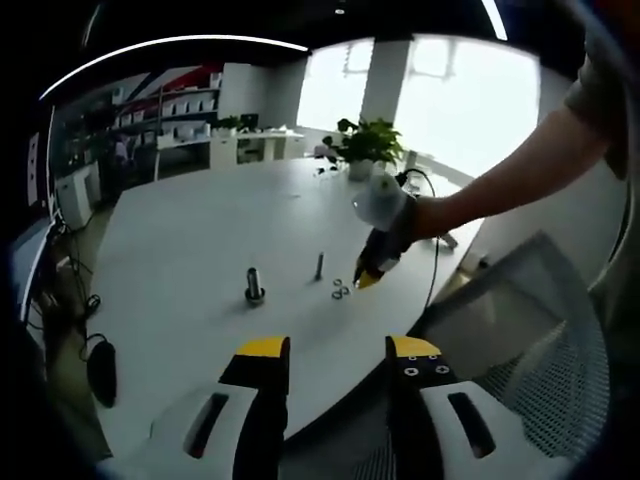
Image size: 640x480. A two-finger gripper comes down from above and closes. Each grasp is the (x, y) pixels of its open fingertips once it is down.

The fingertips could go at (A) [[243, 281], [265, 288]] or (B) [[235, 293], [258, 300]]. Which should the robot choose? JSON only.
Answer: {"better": "A", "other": "misses"}

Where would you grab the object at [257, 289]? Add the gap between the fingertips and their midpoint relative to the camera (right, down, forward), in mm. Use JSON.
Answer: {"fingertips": [[236, 287], [271, 283]], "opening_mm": 58, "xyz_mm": [-129, 66, 320]}

